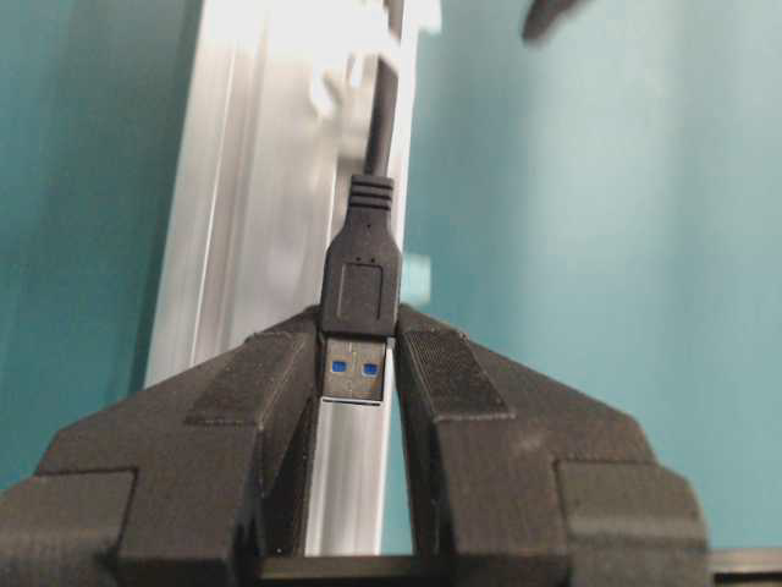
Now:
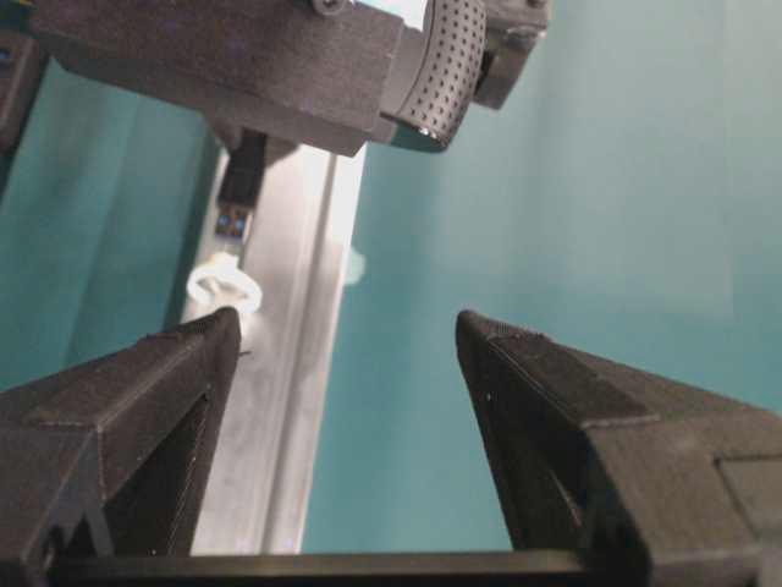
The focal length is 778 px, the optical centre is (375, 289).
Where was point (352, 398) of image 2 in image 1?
out of view
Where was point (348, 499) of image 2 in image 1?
out of view
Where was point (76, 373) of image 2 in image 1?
on the gripper
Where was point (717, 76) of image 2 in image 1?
out of view
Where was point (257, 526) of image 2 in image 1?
out of view
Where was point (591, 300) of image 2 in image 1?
out of view
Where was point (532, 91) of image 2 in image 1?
[664, 230]
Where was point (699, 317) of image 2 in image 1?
out of view
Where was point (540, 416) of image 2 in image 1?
on the gripper
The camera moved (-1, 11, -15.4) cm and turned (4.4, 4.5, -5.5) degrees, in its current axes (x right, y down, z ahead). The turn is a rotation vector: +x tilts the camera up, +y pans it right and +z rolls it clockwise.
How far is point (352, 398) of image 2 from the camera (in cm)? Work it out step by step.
In image 1: out of view, so can't triangulate
Depth by eye ≈ 32.8 cm
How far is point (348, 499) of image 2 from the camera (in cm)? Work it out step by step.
In image 1: out of view, so can't triangulate
Depth by eye ≈ 31.4 cm
